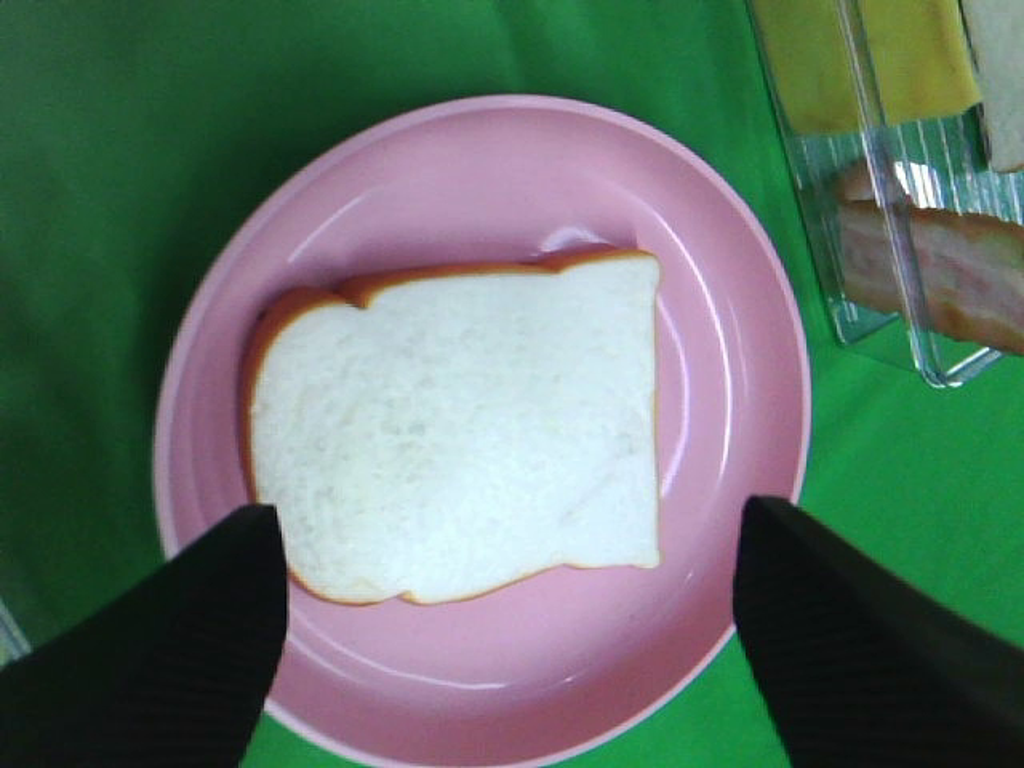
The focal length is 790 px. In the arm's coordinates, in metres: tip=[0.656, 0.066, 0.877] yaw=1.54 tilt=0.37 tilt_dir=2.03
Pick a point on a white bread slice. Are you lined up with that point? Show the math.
White bread slice: pixel (450, 420)
Spot straight below the gripper: (375, 388)
Gap right in the picture: about 0.022 m
Gap up in the picture: about -0.011 m
Picture right, in the arm's axes = (cos(yaw), sin(yaw)) = (cos(1.54), sin(1.54)) = (0.031, 1.000)
Picture up, in the arm's axes = (-sin(yaw), cos(yaw)) = (-1.000, 0.031)
Move = gap right * picture right + gap up * picture up = 0.022 * (0.031, 1.000) + (-0.011) * (-1.000, 0.031) = (0.012, 0.022) m
Goal = tip + move = (0.656, 0.066) + (0.012, 0.022) = (0.668, 0.088) m
Length of the move = sqrt(0.012^2 + 0.022^2) = 0.025 m
Lined up (within 0.02 m)? 0.025 >= 0.02, so no
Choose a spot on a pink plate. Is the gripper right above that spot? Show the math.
Pink plate: pixel (528, 672)
Spot straight below the gripper: (375, 388)
Gap right in the picture: about 0.054 m
Gap up in the picture: about -0.105 m
Picture right, in the arm's axes = (cos(yaw), sin(yaw)) = (cos(1.54), sin(1.54)) = (0.031, 1.000)
Picture up, in the arm's axes = (-sin(yaw), cos(yaw)) = (-1.000, 0.031)
Move = gap right * picture right + gap up * picture up = 0.054 * (0.031, 1.000) + (-0.105) * (-1.000, 0.031) = (0.107, 0.051) m
Goal = tip + move = (0.656, 0.066) + (0.107, 0.051) = (0.763, 0.117) m
Length of the move = sqrt(0.107^2 + 0.051^2) = 0.119 m
Lined up (within 0.02 m)? 0.119 >= 0.02, so no
